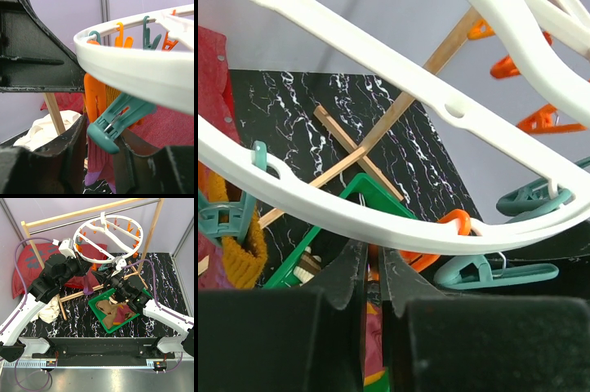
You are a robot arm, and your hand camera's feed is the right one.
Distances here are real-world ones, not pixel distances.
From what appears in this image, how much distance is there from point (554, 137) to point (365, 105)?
442mm

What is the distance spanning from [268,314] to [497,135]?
0.15 metres

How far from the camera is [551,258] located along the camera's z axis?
0.17m

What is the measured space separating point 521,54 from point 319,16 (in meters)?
0.12

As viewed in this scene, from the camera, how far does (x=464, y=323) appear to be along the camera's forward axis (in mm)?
32

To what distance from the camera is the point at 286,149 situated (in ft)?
2.01

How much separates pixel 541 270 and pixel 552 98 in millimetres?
112

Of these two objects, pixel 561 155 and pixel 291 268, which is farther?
pixel 561 155

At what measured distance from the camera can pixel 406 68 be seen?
0.15 m

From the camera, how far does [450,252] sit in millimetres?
122

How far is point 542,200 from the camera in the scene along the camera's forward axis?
0.17 metres

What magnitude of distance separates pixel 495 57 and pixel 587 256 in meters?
0.74

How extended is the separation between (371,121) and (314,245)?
36.6cm

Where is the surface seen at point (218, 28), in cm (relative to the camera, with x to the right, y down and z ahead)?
(-30.1, -28.7, 52.9)

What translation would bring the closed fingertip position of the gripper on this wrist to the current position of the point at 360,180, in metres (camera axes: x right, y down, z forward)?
(-0.056, -0.049, 0.452)

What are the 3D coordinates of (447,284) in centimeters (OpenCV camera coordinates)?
(2.8, 4.6, 16.5)

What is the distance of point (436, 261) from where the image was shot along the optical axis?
0.17m

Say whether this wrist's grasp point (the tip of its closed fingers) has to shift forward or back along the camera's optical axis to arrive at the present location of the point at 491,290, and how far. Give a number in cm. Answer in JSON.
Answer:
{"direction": "forward", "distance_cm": 3.1}

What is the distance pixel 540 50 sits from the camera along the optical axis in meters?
0.19

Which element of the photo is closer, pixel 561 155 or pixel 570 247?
pixel 570 247

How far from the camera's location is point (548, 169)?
16.1 centimetres

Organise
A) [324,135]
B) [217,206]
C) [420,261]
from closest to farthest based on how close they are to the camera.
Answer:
[217,206]
[420,261]
[324,135]

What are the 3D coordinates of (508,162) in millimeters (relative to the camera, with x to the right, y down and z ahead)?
(283, -84, 800)

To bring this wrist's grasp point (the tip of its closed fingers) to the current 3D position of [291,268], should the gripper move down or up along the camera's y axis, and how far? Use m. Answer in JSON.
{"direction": "down", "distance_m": 0.091}

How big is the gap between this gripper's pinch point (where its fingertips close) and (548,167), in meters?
0.09

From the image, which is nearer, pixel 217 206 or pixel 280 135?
pixel 217 206

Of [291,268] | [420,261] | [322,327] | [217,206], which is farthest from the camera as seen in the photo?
[291,268]
